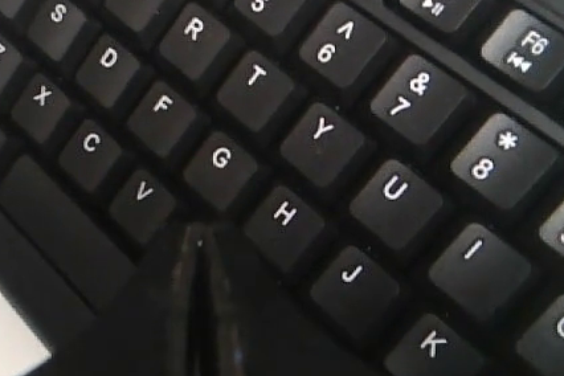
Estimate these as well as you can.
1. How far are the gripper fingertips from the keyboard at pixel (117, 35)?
Approx. 7.4 cm
